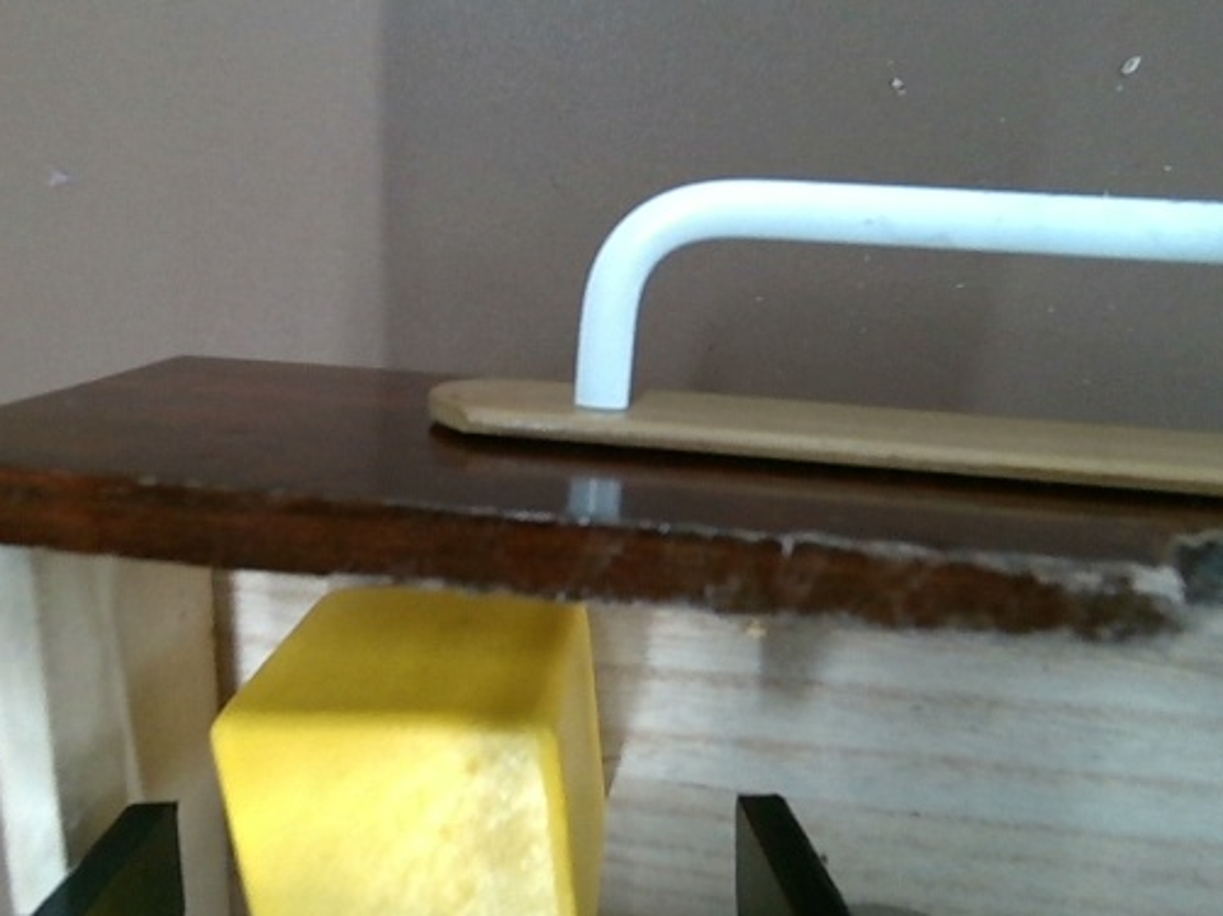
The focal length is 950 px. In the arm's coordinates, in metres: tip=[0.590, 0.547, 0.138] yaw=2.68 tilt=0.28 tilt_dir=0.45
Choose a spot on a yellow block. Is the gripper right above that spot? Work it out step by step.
Yellow block: pixel (417, 797)
Going straight down, the gripper lands at: (460, 814)
Offset right in the picture ≈ 0.002 m
Offset up in the picture ≈ 0.028 m
Picture right, in the arm's axes = (cos(yaw), sin(yaw)) = (cos(2.68), sin(2.68)) = (-0.895, 0.445)
Picture up, in the arm's axes = (-sin(yaw), cos(yaw)) = (-0.445, -0.895)
Move = offset right × picture right + offset up × picture up = 0.002 × (-0.895, 0.445) + 0.028 × (-0.445, -0.895) = (-0.014, -0.024) m
New position = tip + move = (0.590, 0.547) + (-0.014, -0.024) = (0.576, 0.523) m
Length of the move = √((-0.014)² + (-0.024)²) = 0.028 m
Lined up (within 0.02 m)? 0.028 ≥ 0.02, so no
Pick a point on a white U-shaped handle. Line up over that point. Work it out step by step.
White U-shaped handle: pixel (907, 237)
Going straight down, the gripper lands at: (460, 814)
Offset right in the picture ≈ 0.061 m
Offset up in the picture ≈ 0.100 m
Picture right, in the arm's axes = (cos(yaw), sin(yaw)) = (cos(2.68), sin(2.68)) = (-0.895, 0.445)
Picture up, in the arm's axes = (-sin(yaw), cos(yaw)) = (-0.445, -0.895)
Move = offset right × picture right + offset up × picture up = 0.061 × (-0.895, 0.445) + 0.100 × (-0.445, -0.895) = (-0.099, -0.062) m
New position = tip + move = (0.590, 0.547) + (-0.099, -0.062) = (0.491, 0.485) m
Length of the move = √((-0.099)² + (-0.062)²) = 0.117 m
Already lined up (within 0.02 m)? 0.117 ≥ 0.02, so no
